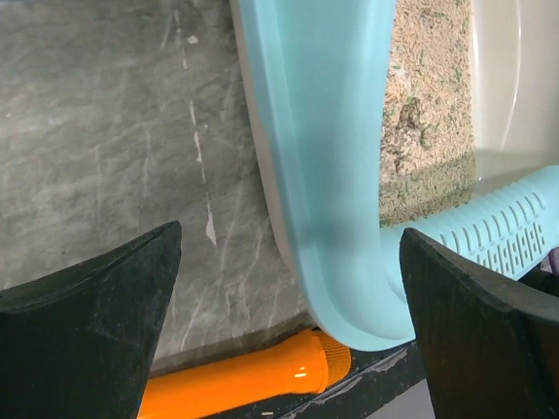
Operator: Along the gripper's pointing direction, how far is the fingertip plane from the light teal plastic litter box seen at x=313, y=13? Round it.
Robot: Approximately 0.10 m.
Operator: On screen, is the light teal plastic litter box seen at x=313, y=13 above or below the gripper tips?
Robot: Above.
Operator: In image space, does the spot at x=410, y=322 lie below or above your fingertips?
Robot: Below.
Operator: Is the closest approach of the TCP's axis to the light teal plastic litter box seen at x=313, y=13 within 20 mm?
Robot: no
